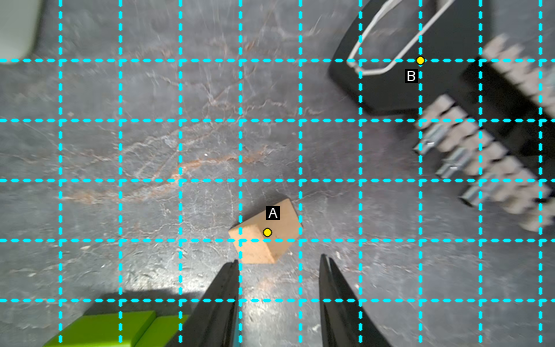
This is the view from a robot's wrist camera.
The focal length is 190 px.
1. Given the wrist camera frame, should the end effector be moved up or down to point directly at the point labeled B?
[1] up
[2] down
1
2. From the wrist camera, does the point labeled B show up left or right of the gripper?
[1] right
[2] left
1
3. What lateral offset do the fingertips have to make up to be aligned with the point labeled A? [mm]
left: 10 mm
